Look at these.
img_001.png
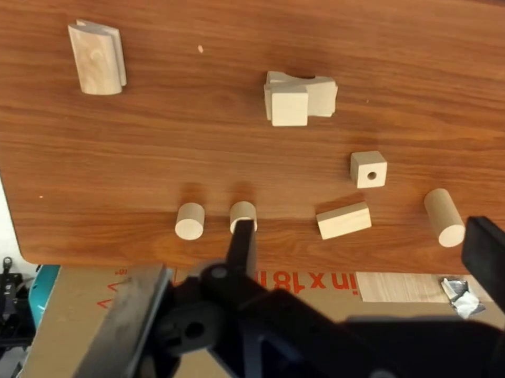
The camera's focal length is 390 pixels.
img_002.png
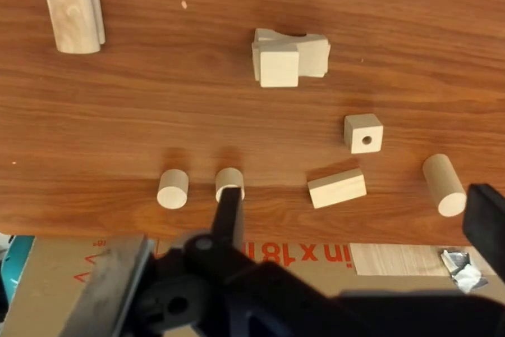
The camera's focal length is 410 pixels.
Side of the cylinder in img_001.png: right.
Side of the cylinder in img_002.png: right.
